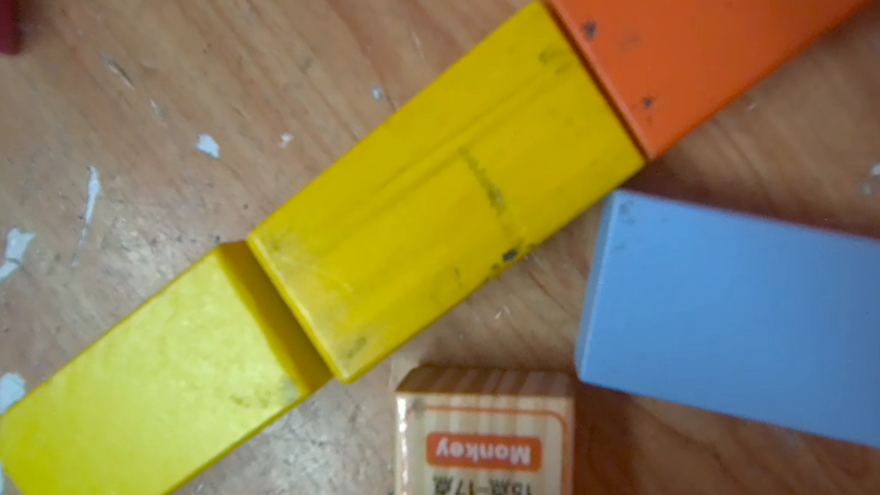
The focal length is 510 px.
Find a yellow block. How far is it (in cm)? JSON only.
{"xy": [507, 148], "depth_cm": 8.0}
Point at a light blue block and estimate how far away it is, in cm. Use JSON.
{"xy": [823, 332], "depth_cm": 7.7}
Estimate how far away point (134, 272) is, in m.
0.104
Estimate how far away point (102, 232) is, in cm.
10.4
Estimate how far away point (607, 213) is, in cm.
8.2
